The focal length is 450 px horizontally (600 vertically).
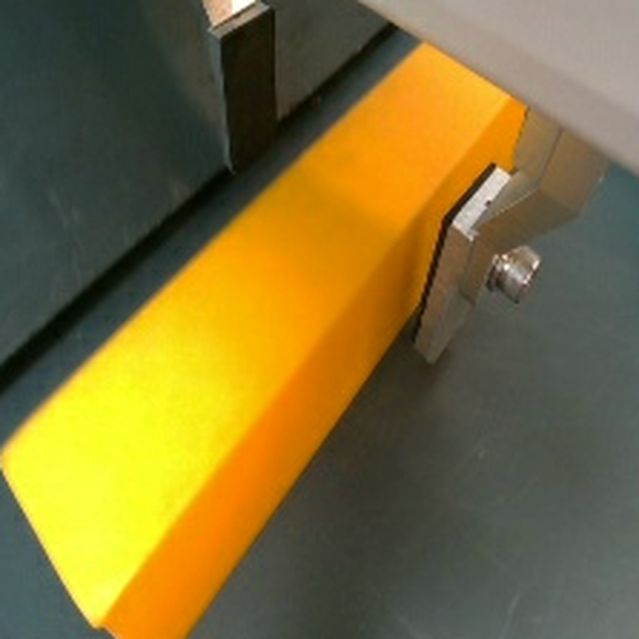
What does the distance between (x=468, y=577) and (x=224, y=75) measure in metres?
0.119

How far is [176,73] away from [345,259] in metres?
0.101

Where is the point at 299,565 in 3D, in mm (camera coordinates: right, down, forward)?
(-5, 46, 112)

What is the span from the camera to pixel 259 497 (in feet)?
0.351

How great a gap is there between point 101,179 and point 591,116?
14.4 centimetres

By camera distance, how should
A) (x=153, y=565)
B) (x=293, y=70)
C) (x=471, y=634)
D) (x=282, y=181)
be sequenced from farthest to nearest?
(x=293, y=70) > (x=282, y=181) > (x=471, y=634) > (x=153, y=565)

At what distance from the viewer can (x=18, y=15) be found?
0.132m

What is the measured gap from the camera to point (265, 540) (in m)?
0.115

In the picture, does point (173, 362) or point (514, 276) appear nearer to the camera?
point (173, 362)

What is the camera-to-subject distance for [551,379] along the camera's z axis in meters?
0.137

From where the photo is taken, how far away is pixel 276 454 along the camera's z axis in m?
0.105

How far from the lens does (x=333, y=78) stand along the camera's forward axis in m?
0.223

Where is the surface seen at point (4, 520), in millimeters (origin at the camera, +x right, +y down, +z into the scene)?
(-86, 41, 118)

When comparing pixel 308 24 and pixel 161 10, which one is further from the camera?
pixel 308 24

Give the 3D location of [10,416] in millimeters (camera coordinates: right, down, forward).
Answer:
(-95, 22, 133)

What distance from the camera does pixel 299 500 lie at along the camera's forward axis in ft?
0.394

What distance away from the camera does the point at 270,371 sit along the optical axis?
9.6 cm

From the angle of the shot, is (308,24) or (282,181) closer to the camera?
(282,181)

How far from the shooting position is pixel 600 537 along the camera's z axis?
0.114 m

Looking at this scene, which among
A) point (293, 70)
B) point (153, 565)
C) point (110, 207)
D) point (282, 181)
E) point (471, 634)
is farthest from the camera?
point (293, 70)

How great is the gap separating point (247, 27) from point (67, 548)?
0.356 ft

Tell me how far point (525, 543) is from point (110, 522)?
0.318ft
